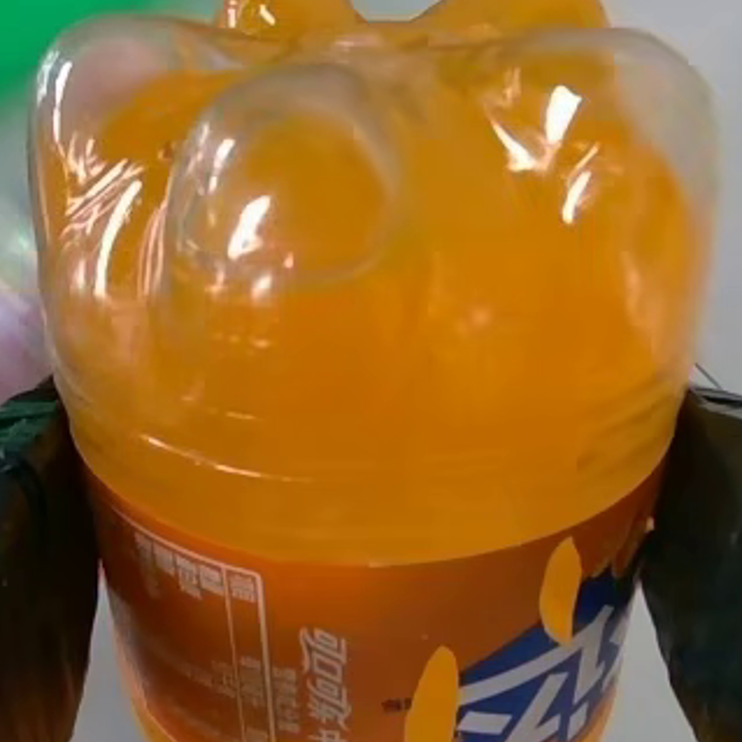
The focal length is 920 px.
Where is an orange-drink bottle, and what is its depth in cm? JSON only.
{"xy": [375, 268], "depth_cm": 6.3}
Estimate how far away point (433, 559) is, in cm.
6.6
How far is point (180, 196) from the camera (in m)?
0.07
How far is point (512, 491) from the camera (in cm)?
6.6
